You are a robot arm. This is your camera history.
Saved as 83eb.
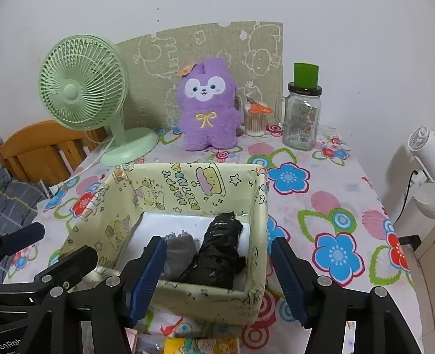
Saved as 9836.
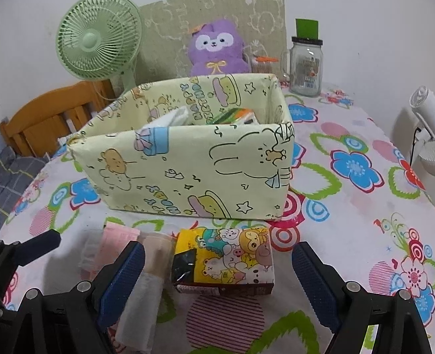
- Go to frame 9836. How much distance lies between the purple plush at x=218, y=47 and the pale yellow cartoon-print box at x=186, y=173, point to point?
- Roughly 0.386 meters.
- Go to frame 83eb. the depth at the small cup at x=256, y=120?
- Roughly 0.458 meters.
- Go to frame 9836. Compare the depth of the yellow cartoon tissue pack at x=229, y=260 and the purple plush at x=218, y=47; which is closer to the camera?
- The yellow cartoon tissue pack.
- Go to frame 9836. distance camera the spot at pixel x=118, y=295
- Roughly 0.072 meters.
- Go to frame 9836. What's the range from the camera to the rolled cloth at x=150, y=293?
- Roughly 0.121 meters.
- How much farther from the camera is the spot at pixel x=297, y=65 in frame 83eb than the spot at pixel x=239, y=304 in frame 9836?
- 0.205 meters.
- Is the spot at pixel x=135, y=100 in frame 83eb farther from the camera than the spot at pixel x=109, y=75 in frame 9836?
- Yes.
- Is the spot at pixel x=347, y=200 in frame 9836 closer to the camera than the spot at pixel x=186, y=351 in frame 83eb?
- No.
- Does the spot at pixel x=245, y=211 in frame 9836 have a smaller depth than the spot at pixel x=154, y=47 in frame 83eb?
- Yes.
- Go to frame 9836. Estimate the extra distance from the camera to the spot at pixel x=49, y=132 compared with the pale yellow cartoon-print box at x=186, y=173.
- Roughly 0.528 meters.
